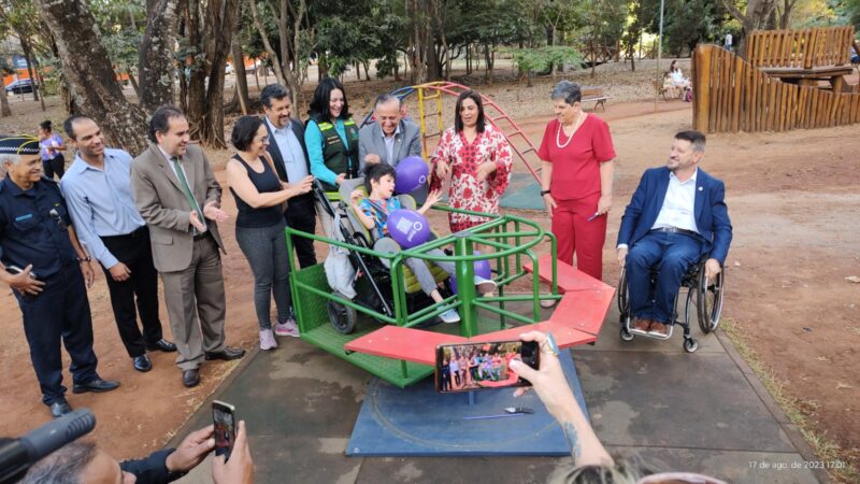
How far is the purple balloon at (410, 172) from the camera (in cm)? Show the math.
Edge pixels: (411, 155), (411, 193)
True size ≈ 27.8 cm
Size in the image = 193 - 155 = 38 px
Focal length ≈ 590 px
Depth = focal length * true size / size in the image = 590 * 27.8 / 38 = 431.6 cm
